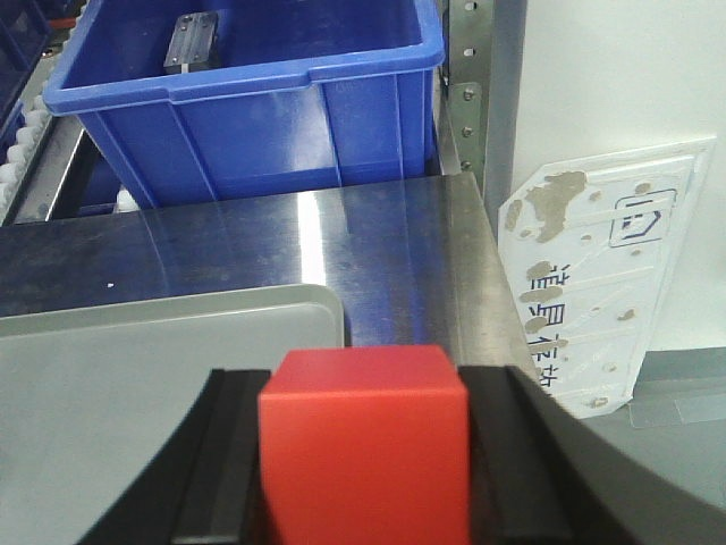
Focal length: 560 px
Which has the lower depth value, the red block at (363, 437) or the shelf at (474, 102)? The red block.
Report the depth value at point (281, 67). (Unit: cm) Approx. 47.1 centimetres.
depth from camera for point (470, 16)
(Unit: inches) Approx. 23.9 inches.
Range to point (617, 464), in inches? Approx. 3.1 inches.
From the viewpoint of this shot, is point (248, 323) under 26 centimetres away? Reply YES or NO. NO.
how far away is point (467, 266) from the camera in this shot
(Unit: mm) Approx. 456 millimetres.
